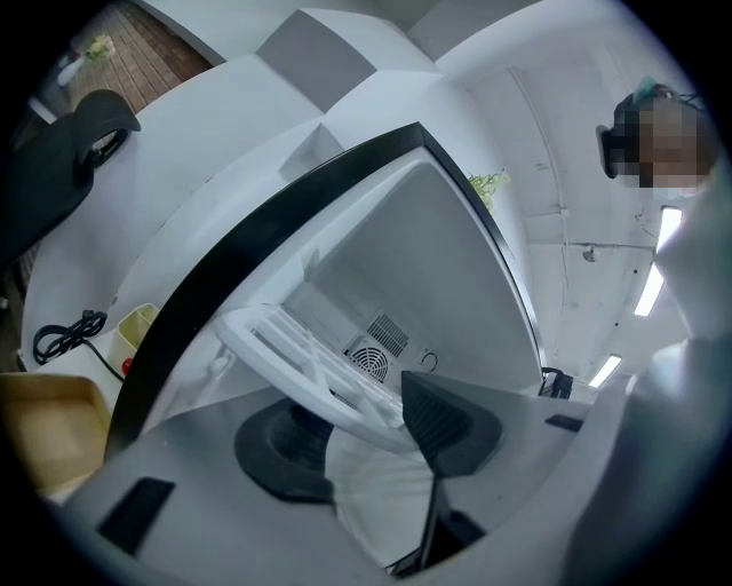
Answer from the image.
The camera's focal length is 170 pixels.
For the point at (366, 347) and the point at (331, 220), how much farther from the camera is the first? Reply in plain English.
Just about 21.3 cm.
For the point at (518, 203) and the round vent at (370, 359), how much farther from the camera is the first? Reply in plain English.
Just about 102.0 cm.
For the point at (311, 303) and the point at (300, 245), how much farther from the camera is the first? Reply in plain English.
Just about 19.1 cm.
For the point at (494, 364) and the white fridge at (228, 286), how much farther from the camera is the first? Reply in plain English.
Just about 17.3 cm.
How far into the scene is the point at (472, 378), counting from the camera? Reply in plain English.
The camera is 28.7 cm from the point at (472, 378).
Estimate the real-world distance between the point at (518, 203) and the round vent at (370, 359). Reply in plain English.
About 211.2 cm apart.
